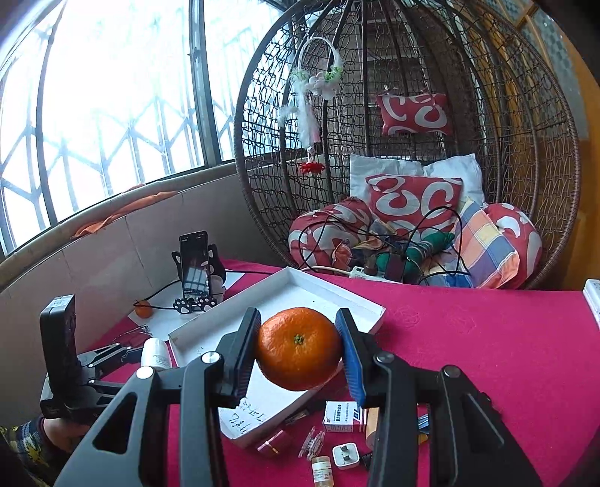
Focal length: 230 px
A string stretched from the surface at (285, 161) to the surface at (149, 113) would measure 57 cm.
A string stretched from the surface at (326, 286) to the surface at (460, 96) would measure 93 cm.
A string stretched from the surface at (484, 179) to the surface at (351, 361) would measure 95 cm.
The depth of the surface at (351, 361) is 8 cm.
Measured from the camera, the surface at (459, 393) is 5 cm away.
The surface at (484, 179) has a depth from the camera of 64 cm.
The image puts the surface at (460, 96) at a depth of 59 cm.
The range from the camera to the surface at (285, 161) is 76 cm.
